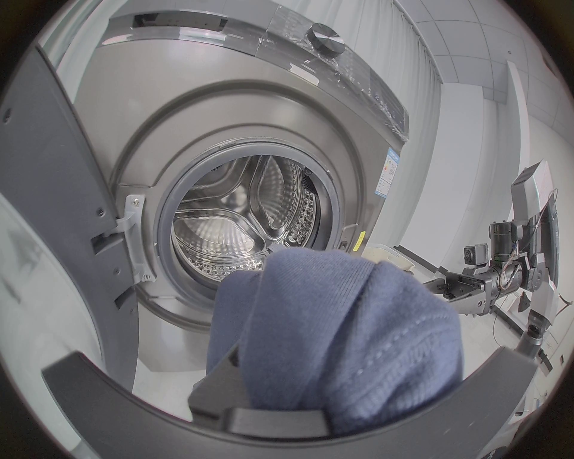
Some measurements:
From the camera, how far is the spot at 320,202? Approx. 306 mm.
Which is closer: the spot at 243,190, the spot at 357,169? The spot at 357,169.
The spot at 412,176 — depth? Approx. 1492 mm.
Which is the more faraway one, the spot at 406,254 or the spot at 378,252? The spot at 406,254.
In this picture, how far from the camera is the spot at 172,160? Approx. 146 mm.
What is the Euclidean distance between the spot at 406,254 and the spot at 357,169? Approx. 2477 mm.
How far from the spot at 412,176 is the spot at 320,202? Approx. 1958 mm.
